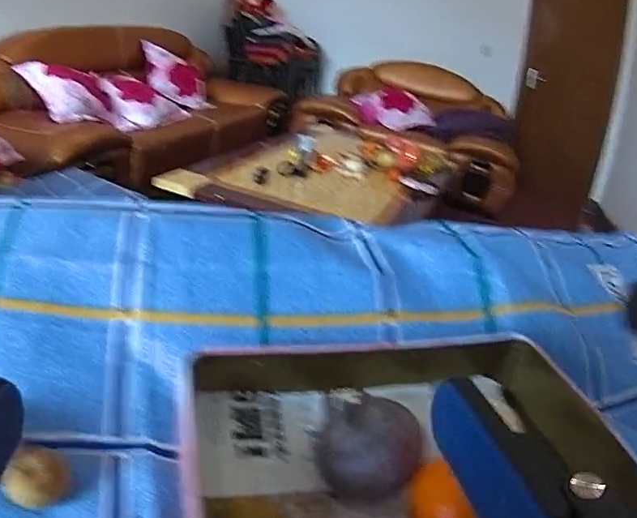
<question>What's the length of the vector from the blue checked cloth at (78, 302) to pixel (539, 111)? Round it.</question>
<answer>14ft</answer>
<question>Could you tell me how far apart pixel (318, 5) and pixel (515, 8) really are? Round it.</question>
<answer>6ft</answer>
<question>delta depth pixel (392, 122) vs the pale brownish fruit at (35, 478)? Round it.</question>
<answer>10ft</answer>
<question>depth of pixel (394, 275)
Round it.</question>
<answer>1ft</answer>
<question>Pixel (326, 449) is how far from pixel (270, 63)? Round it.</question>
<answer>12ft</answer>
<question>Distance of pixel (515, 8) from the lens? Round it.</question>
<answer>12ft</answer>
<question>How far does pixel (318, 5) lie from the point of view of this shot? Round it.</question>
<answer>13ft</answer>
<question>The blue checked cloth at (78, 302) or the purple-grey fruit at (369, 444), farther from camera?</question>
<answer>The blue checked cloth</answer>
